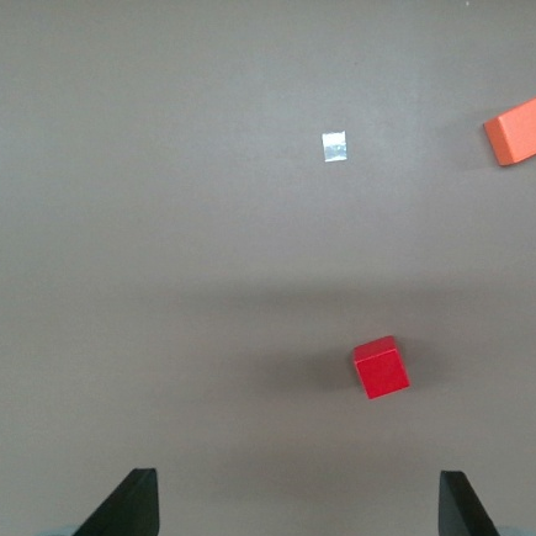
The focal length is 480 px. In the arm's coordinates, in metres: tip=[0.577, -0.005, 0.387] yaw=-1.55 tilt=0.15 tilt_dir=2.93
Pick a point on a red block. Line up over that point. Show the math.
Red block: pixel (377, 357)
Spot straight below the gripper: (333, 274)
Gap right in the picture ≈ 0.048 m
Gap up in the picture ≈ -0.084 m
Picture right, in the arm's axes = (cos(yaw), sin(yaw)) = (cos(-1.55), sin(-1.55)) = (0.021, -1.000)
Picture up, in the arm's axes = (-sin(yaw), cos(yaw)) = (1.000, 0.021)
Move = gap right × picture right + gap up × picture up = 0.048 × (0.021, -1.000) + (-0.084) × (1.000, 0.021) = (-0.083, -0.050) m
New position = tip + move = (0.577, -0.005) + (-0.083, -0.050) = (0.494, -0.055) m
Distance to move = √((-0.083)² + (-0.050)²) = 0.097 m
Already lined up (within 0.02 m)? 0.097 ≥ 0.02, so no
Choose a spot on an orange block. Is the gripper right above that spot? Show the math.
Orange block: pixel (525, 129)
Spot straight below the gripper: (333, 274)
Gap right in the picture ≈ 0.191 m
Gap up in the picture ≈ 0.149 m
Picture right, in the arm's axes = (cos(yaw), sin(yaw)) = (cos(-1.55), sin(-1.55)) = (0.021, -1.000)
Picture up, in the arm's axes = (-sin(yaw), cos(yaw)) = (1.000, 0.021)
Move = gap right × picture right + gap up × picture up = 0.191 × (0.021, -1.000) + 0.149 × (1.000, 0.021) = (0.153, -0.188) m
New position = tip + move = (0.577, -0.005) + (0.153, -0.188) = (0.730, -0.193) m
Distance to move = √(0.153² + (-0.188)²) = 0.242 m
Lined up (within 0.02 m)? 0.242 ≥ 0.02, so no
